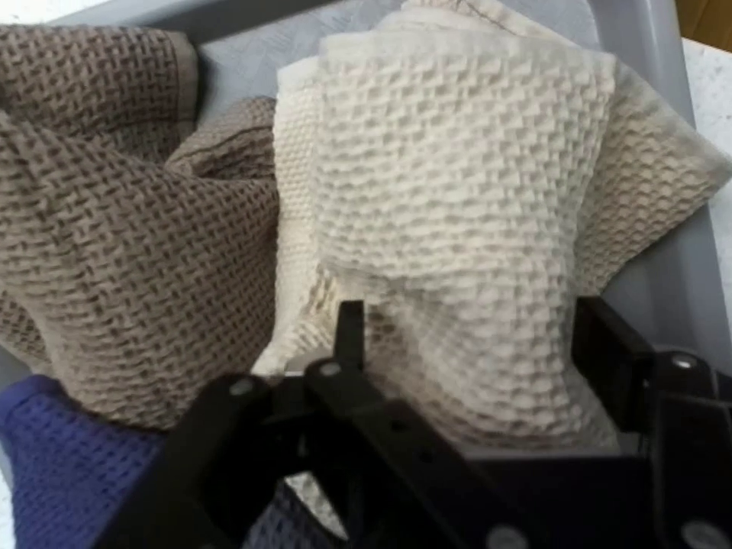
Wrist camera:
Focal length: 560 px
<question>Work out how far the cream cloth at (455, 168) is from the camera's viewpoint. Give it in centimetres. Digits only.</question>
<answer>14.7</answer>
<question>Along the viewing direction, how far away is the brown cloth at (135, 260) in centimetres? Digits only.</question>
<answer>15.7</answer>
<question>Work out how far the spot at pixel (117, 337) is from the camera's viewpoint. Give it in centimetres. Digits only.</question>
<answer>15.9</answer>
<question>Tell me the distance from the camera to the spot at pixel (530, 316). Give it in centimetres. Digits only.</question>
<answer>14.2</answer>
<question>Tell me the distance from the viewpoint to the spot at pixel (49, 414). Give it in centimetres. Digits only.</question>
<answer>16.4</answer>
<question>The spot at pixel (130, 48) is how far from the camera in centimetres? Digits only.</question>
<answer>19.0</answer>
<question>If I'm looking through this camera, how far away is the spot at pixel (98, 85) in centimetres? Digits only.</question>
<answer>18.3</answer>
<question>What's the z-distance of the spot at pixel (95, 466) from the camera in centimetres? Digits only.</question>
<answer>16.4</answer>
